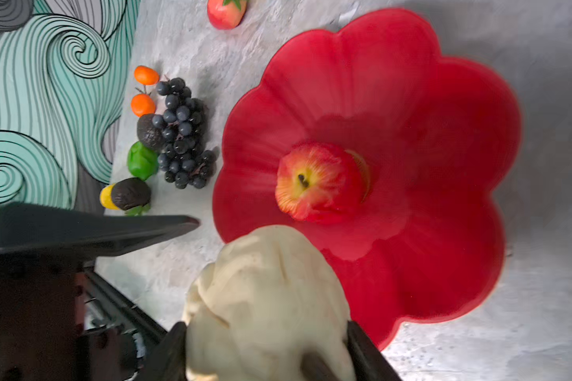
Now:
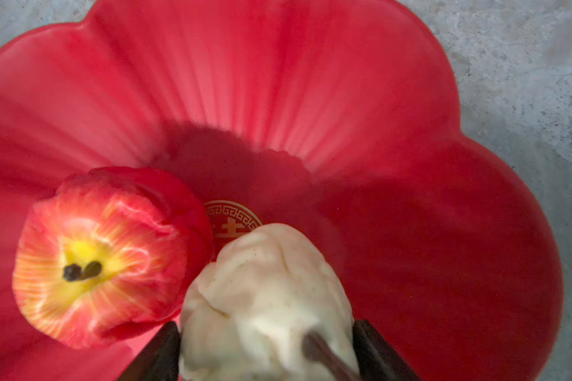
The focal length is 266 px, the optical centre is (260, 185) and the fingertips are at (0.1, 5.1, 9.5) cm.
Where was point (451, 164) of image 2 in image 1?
[446, 76]
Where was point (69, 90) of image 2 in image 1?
[260, 119]
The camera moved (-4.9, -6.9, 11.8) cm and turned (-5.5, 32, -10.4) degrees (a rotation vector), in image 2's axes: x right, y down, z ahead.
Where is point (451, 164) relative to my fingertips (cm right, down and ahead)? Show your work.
In image 1: (446, 76)
Lens distortion: small
With the camera's turn undone = (446, 76) rotated by (5.5, -32, 10.4) degrees = (292, 88)
Shift in x = 292 - 451 = -159 px
Pixels from centre = 292 - 260 = 32 px
Depth = (focal length * move right - pixels from centre * move ahead) / shift = (266 * (-4.9) - 32 * 11.8) / (-159) = (-1303.4 - 377.6) / (-159) = -1681 / (-159) = 10.6 cm
Right of the camera = (x - centre x) * depth / focal length = (451 - 260) * 10.6 / 266 = 7.6 cm
Down from the camera = (y - centre y) * depth / focal length = (164 - 185) * 10.6 / 266 = -0.8 cm
Offset = (right, down, depth) - fingertips = (7.6, -0.8, 10.6) - (0.1, 5.1, 9.5) = (7.5, -5.9, 1.1) cm
Between the fingers? no
